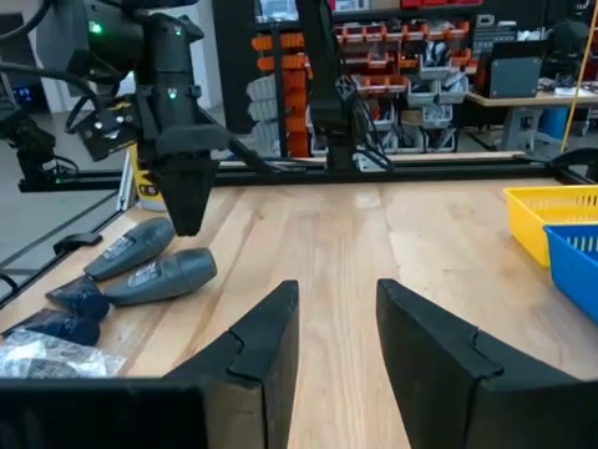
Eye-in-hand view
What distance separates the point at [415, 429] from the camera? The point at [415, 429] appears at a camera distance of 7.9 centimetres.
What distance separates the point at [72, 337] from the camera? The point at [72, 337] appears at a camera distance of 33.6 centimetres.
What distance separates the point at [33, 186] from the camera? The point at [33, 186] appears at a camera distance of 79.0 centimetres.
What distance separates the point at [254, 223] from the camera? The point at [254, 223] appears at a camera distance of 58.5 centimetres.
